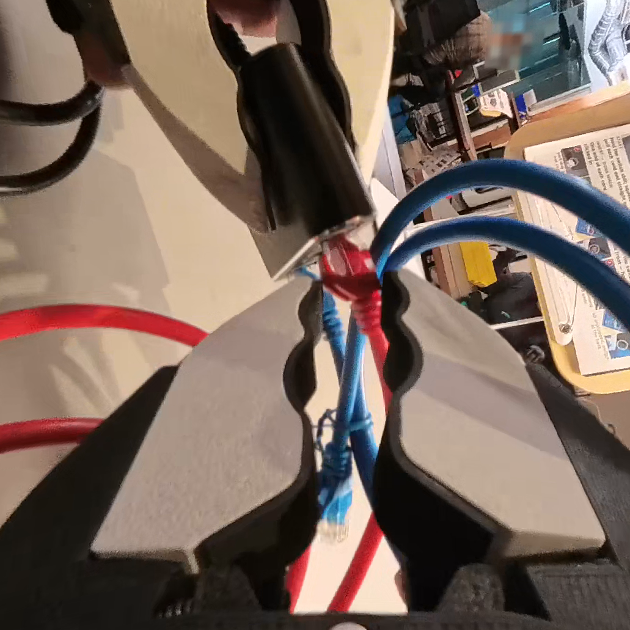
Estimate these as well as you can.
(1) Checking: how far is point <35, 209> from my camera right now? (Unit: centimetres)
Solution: 18.3 centimetres.
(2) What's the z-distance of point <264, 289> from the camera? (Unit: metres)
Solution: 0.302 metres.
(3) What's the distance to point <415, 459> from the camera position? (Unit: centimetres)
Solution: 7.3 centimetres.
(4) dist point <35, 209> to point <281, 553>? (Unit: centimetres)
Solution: 16.0 centimetres.
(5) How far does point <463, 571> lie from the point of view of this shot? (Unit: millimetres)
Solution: 59 millimetres.
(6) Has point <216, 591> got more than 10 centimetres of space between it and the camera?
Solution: No.
